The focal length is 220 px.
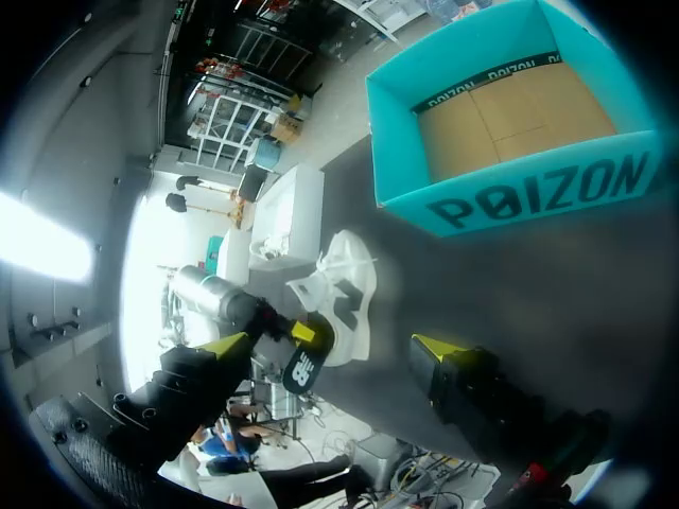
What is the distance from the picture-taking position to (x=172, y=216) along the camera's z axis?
370.5 centimetres

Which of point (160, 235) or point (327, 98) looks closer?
point (327, 98)

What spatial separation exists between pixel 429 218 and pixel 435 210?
0.099 feet

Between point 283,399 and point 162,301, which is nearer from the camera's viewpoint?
point 162,301

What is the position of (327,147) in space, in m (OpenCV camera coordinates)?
(-0.057, -1.179, 2.248)

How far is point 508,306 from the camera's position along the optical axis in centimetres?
23.3

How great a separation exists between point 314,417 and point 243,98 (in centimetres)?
400.1

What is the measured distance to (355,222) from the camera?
52.9cm

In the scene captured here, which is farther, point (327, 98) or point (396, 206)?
point (327, 98)

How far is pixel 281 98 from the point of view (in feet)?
9.05

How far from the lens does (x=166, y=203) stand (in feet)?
11.71

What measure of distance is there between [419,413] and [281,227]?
778 mm

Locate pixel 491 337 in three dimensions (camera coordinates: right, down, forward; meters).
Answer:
(0.226, 0.116, 0.244)

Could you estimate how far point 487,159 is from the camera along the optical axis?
0.27 metres

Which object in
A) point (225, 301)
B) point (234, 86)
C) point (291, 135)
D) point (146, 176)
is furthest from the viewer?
point (146, 176)

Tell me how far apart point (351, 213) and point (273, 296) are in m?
0.50

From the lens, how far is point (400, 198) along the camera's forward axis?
22.8 centimetres

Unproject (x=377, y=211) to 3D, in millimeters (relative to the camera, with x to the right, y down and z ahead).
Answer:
(97, -96, 475)

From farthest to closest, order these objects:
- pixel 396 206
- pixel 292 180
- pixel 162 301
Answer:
pixel 162 301 → pixel 292 180 → pixel 396 206

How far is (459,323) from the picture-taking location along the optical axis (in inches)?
11.49

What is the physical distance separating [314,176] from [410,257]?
416mm

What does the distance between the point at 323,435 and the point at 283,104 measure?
13.715ft

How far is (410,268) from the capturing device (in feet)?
1.27
